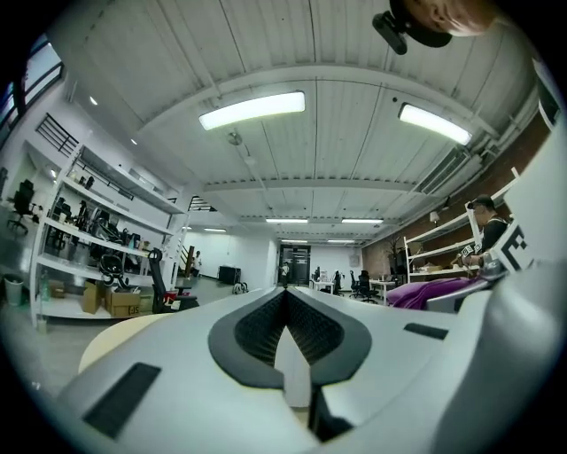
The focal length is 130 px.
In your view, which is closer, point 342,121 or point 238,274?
point 342,121

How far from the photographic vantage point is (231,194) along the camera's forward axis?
3505 mm

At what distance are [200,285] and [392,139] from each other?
21.238ft

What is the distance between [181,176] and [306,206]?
3256 millimetres

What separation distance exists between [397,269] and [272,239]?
429.1 centimetres

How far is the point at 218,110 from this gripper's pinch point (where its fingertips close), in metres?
1.730

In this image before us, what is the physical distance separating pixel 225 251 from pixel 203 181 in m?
3.307

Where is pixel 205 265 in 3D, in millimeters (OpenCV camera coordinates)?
(-3443, 1877, 5277)

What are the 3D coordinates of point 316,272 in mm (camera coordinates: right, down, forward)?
(1196, 1820, 4665)

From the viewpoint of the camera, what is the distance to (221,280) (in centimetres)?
492.3

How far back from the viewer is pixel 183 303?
45.64 inches

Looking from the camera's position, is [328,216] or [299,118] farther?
[328,216]

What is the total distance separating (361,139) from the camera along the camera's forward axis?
5.437 feet

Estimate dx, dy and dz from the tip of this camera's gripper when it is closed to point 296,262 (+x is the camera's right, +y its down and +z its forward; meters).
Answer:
(0.491, 1.532, 5.195)

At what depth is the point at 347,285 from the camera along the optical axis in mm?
4856

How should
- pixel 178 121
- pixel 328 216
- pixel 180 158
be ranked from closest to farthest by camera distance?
1. pixel 178 121
2. pixel 180 158
3. pixel 328 216

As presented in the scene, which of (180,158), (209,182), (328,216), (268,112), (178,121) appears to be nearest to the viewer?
(268,112)

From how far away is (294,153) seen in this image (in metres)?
2.098

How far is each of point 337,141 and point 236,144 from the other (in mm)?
1454

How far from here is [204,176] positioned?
9.060 ft

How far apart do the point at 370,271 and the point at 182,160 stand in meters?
7.120

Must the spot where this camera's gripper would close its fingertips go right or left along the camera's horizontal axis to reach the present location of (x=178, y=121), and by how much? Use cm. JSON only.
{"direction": "left", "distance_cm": 161.9}

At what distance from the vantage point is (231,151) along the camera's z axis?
2.086m

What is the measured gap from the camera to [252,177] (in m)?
2.769

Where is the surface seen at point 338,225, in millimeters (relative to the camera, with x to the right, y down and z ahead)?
(2046, 96, 4790)

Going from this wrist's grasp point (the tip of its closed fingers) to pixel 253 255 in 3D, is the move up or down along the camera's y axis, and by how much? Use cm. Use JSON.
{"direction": "down", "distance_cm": 124.4}
